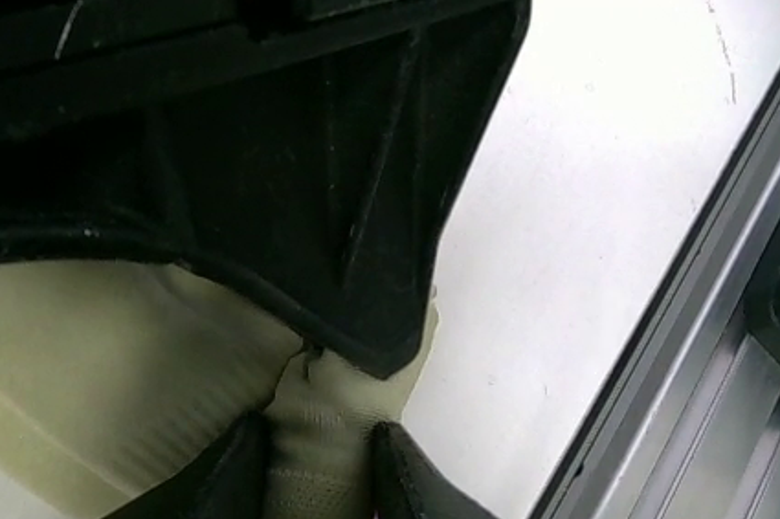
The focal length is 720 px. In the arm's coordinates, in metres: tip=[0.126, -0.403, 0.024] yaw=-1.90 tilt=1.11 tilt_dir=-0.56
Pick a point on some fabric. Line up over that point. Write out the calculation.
Fabric: pixel (89, 376)
Where the gripper would land: (317, 434)
Gap right in the picture ≈ -0.045 m
Gap up in the picture ≈ 0.009 m
Picture right, in the arm's axes = (cos(yaw), sin(yaw)) = (cos(-1.90), sin(-1.90)) = (-0.323, -0.946)
Picture up, in the arm's axes = (-sin(yaw), cos(yaw)) = (0.946, -0.323)
Move = gap right · picture right + gap up · picture up = -0.045 · (-0.323, -0.946) + 0.009 · (0.946, -0.323) = (0.023, 0.040) m
Goal = tip + move = (0.126, -0.403) + (0.023, 0.040) = (0.149, -0.363) m
Distance to move = √(0.023² + 0.040²) = 0.046 m
Lined up already (within 0.02 m)? 0.046 ≥ 0.02, so no
